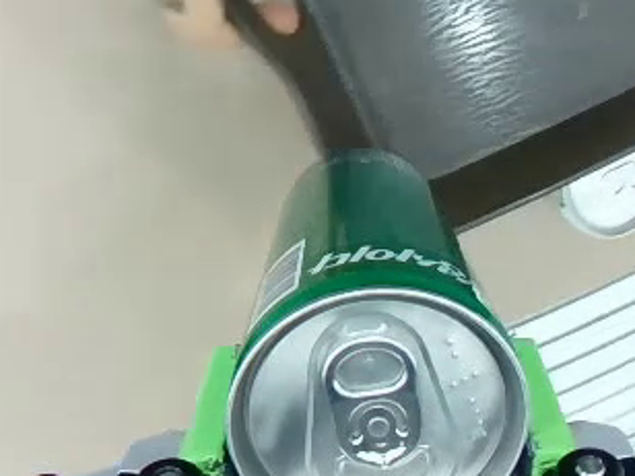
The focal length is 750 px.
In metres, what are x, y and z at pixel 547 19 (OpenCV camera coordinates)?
(0.105, -0.096, 0.315)

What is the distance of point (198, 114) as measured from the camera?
1.595ft

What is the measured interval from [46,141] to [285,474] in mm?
433

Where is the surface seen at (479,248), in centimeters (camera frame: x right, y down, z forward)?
(11.3, 0.8, 51.2)

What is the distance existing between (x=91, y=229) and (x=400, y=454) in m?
0.439

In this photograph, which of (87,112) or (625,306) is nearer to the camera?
(87,112)

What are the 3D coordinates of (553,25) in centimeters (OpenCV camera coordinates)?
(10.8, -9.3, 31.6)

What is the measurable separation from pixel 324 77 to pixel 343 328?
220 millimetres

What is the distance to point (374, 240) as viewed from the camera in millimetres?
137

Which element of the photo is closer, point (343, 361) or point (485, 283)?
point (343, 361)

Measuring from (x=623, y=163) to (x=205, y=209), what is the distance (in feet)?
0.917

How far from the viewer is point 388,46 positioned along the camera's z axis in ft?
1.058

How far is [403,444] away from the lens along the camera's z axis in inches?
4.31

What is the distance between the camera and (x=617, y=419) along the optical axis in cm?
72.2

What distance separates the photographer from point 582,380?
27.79 inches

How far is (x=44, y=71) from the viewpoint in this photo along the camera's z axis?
479mm

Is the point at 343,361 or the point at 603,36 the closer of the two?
the point at 343,361

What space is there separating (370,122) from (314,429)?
236 millimetres

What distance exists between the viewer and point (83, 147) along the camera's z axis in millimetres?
494

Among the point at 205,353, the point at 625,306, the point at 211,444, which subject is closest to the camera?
the point at 211,444

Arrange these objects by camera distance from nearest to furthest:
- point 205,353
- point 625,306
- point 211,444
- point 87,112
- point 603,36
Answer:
point 211,444 < point 603,36 < point 87,112 < point 205,353 < point 625,306

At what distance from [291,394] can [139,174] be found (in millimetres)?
407

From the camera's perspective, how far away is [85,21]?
0.468 meters
